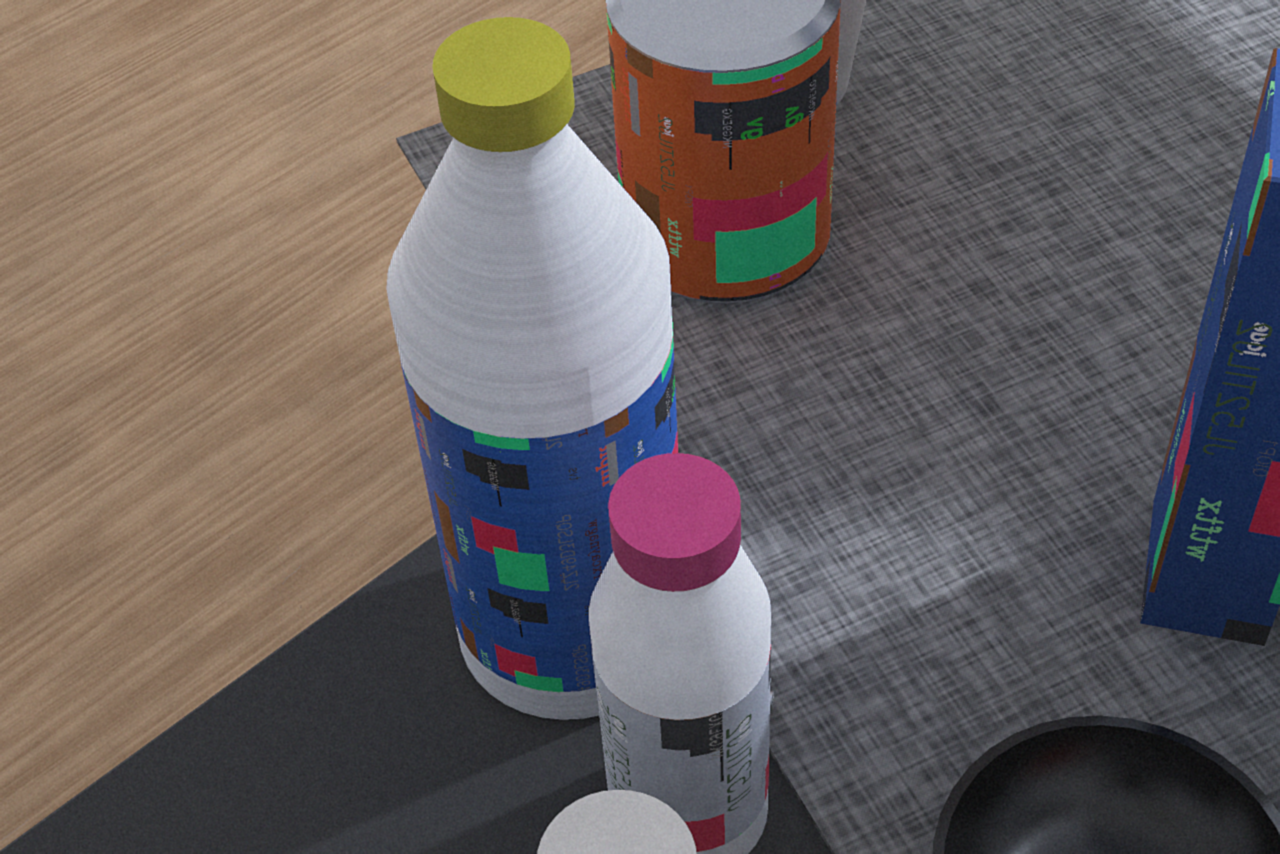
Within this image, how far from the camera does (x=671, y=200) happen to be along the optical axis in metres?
0.627

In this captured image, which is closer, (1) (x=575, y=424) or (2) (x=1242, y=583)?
(1) (x=575, y=424)

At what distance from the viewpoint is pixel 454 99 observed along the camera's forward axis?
1.340 feet

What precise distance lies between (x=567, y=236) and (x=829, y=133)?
0.217 meters

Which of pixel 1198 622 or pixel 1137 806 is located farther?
pixel 1198 622

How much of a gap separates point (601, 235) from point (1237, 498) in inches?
7.78

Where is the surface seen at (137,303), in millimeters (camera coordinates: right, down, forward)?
(-410, -101, 1562)

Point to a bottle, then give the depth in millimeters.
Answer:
(528,360), 441 millimeters

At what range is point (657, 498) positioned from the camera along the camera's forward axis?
0.435 metres

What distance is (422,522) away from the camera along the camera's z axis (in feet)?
4.608

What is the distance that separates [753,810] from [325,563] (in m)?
0.907

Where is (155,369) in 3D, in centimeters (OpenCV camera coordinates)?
(-38.3, -4.5, 151.4)

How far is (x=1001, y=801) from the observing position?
20.56 inches

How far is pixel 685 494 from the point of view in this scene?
0.436m

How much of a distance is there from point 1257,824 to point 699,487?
0.622 ft

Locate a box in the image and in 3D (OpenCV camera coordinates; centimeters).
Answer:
[1228,426], at (15.3, 0.0, 49.7)

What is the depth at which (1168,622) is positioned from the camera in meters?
0.566

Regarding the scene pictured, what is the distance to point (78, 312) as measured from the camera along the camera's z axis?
155.8 cm

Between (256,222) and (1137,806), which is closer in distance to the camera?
(1137,806)
